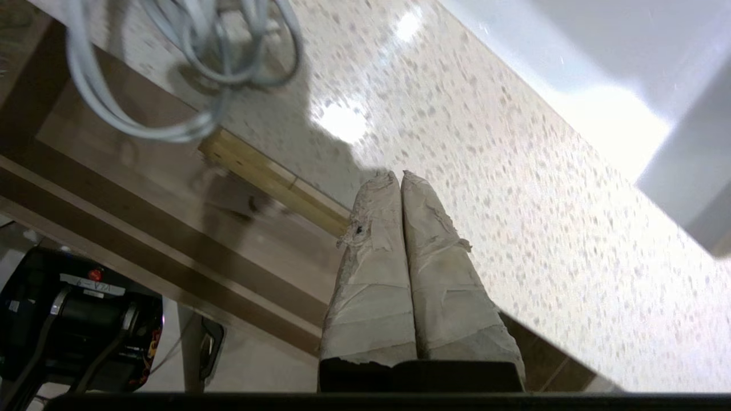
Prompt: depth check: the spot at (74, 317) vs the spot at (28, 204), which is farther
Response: the spot at (74, 317)

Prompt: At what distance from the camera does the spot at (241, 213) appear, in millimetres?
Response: 769 mm

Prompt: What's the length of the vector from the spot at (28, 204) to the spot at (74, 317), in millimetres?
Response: 397 mm

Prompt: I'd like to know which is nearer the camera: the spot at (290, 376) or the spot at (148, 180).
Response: the spot at (148, 180)

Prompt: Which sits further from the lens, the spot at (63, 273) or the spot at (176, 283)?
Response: the spot at (63, 273)

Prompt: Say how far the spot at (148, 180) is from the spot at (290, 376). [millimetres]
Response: 815 mm

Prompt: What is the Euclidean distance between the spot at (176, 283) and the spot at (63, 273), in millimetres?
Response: 358 mm

